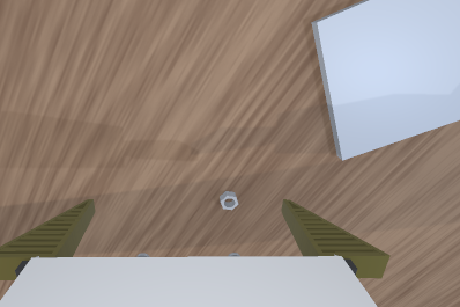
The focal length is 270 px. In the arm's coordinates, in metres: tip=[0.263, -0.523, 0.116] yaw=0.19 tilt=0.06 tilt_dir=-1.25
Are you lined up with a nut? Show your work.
Nut: pixel (229, 204)
Spot straight below the gripper: (188, 159)
Offset right in the image ~ 0.033 m
Offset up in the image ~ -0.040 m
Image right, in the arm's axes = (cos(yaw), sin(yaw)) = (cos(0.19), sin(0.19)) = (0.982, 0.189)
Image up, in the arm's axes = (-sin(yaw), cos(yaw)) = (-0.189, 0.982)
Move = offset right * image right + offset up * image up = 0.033 * (0.982, 0.189) + (-0.040) * (-0.189, 0.982) = (0.040, -0.033) m
Target = tip + move = (0.263, -0.523) + (0.040, -0.033) = (0.303, -0.556) m
Distance to move = sqrt(0.040**2 + (-0.033)**2) = 0.052 m
Lined up (within 0.02 m)? 0.052 >= 0.02, so no
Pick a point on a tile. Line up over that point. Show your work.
Tile: pixel (410, 55)
Spot straight below the gripper: (188, 159)
Offset right in the image ~ 0.137 m
Offset up in the image ~ 0.077 m
Image right, in the arm's axes = (cos(yaw), sin(yaw)) = (cos(0.19), sin(0.19)) = (0.982, 0.189)
Image up, in the arm's axes = (-sin(yaw), cos(yaw)) = (-0.189, 0.982)
Move = offset right * image right + offset up * image up = 0.137 * (0.982, 0.189) + 0.077 * (-0.189, 0.982) = (0.120, 0.102) m
Target = tip + move = (0.263, -0.523) + (0.120, 0.102) = (0.383, -0.421) m
Distance to move = sqrt(0.120**2 + 0.102**2) = 0.157 m
Lined up before moving (within 0.02 m)? 0.157 >= 0.02, so no
